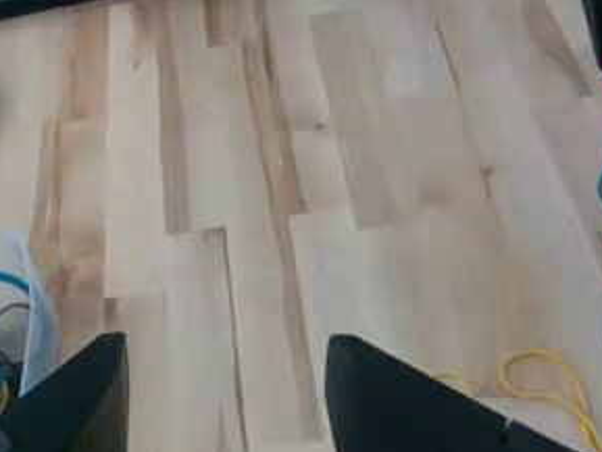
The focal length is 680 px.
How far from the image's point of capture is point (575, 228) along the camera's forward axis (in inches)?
17.96

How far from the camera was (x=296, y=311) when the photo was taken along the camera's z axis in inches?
17.05

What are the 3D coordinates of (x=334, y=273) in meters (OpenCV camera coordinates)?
(0.019, 0.031, 0.447)

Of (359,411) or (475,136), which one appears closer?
(359,411)

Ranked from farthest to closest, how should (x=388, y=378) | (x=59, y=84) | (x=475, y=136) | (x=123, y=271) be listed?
(x=59, y=84) → (x=475, y=136) → (x=123, y=271) → (x=388, y=378)

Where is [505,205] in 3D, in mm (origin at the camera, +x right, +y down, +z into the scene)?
(128, -13, 468)

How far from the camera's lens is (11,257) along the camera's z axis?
1.534 ft

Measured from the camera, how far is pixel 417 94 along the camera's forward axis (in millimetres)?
525

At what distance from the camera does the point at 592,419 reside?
1.282 feet

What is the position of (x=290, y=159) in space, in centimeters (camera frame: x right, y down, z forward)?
(-1.0, -4.8, 50.0)

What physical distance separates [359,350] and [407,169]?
396mm

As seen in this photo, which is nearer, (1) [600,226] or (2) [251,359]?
(2) [251,359]

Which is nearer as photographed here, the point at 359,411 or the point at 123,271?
the point at 359,411

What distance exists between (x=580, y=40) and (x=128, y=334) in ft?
1.282

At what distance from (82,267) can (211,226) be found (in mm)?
96

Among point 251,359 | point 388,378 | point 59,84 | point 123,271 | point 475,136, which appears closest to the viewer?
point 388,378

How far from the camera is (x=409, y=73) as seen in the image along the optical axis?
1.765ft

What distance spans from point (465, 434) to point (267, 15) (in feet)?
1.808

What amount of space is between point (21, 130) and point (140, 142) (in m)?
0.109

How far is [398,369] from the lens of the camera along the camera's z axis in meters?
0.095

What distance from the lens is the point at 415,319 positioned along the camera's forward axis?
427 mm

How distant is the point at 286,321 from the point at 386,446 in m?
0.346

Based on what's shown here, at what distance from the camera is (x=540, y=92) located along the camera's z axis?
1.700 ft
